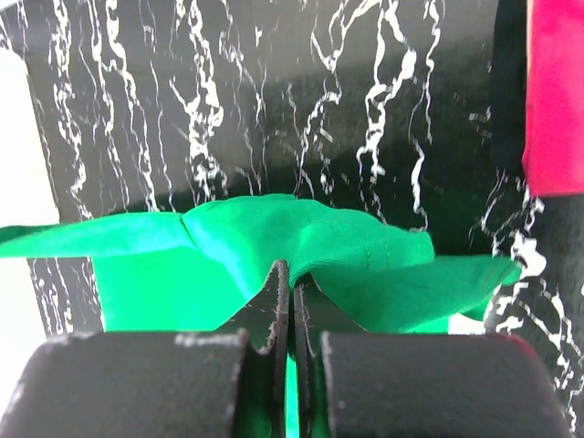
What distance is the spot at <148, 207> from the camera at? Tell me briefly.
Roughly 0.507m.
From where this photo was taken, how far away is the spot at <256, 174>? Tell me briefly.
About 0.408m.
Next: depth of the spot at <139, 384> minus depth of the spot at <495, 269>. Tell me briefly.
Close to -0.266m.
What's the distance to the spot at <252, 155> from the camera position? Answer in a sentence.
Its depth is about 0.405m.
